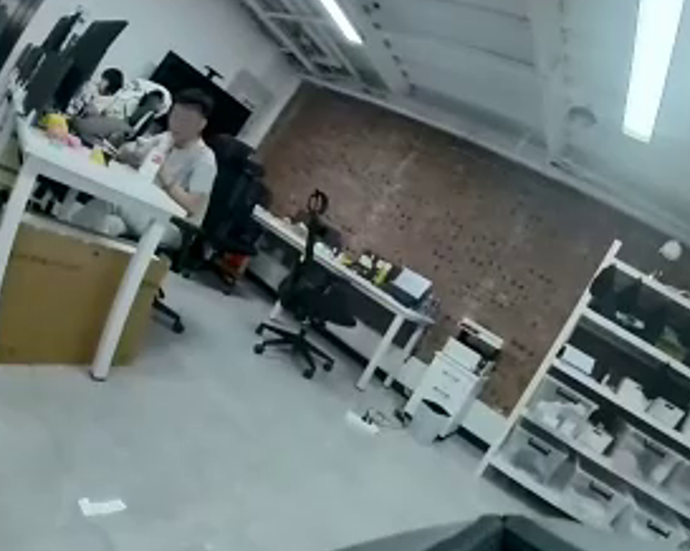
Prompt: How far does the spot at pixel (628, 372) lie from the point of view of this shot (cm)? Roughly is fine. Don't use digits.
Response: two hundred twenty-three centimetres

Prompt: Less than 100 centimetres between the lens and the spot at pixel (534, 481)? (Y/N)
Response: N

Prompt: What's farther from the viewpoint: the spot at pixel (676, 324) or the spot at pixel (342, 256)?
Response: the spot at pixel (342, 256)

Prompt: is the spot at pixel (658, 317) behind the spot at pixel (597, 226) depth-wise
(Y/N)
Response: N

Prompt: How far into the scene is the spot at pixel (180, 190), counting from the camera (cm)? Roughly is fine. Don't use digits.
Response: two hundred centimetres

